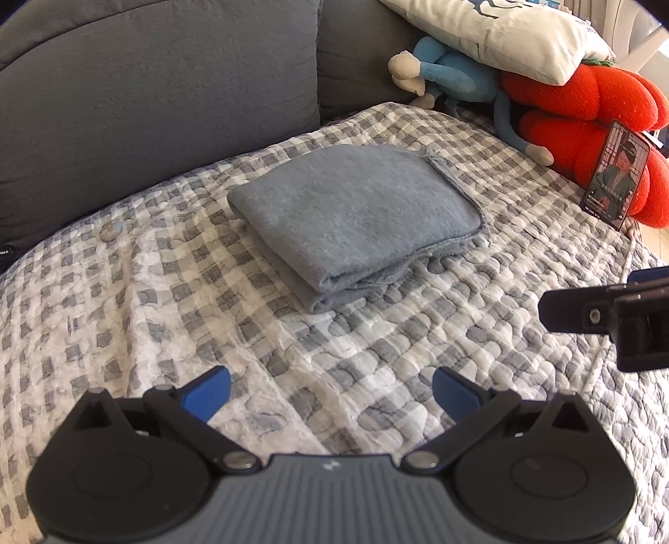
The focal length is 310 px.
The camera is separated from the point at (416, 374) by 19 cm.
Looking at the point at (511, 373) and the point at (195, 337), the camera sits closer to the point at (511, 373).
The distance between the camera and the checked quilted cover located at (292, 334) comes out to 20 cm.
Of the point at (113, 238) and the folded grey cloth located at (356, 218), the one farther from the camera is the point at (113, 238).
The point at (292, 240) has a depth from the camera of 20 cm.
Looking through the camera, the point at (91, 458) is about 5 cm away.
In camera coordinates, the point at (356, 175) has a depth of 25 cm.
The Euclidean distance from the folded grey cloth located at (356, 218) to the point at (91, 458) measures 20 cm.
